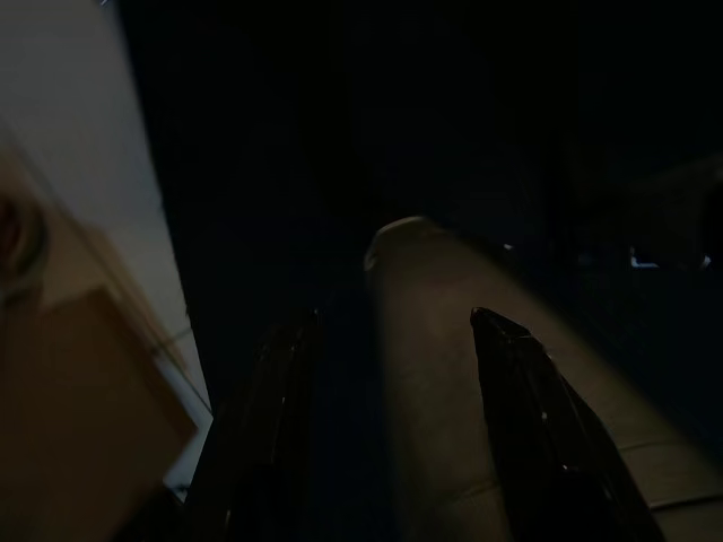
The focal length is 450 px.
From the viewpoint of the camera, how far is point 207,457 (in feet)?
0.22

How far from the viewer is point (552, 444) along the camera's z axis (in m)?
0.07

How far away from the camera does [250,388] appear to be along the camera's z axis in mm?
77

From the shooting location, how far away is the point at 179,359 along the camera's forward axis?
769 mm

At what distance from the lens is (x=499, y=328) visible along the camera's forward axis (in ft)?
0.31

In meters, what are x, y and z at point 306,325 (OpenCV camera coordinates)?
(-0.012, 0.011, 0.095)

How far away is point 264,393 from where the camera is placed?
0.248 ft

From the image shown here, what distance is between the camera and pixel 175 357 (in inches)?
30.23

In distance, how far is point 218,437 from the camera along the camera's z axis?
0.228 ft

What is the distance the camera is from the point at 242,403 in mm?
74

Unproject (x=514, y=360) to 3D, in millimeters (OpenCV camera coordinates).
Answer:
(28, 16, 85)

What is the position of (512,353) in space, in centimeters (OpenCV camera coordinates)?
(2.8, 1.5, 8.6)
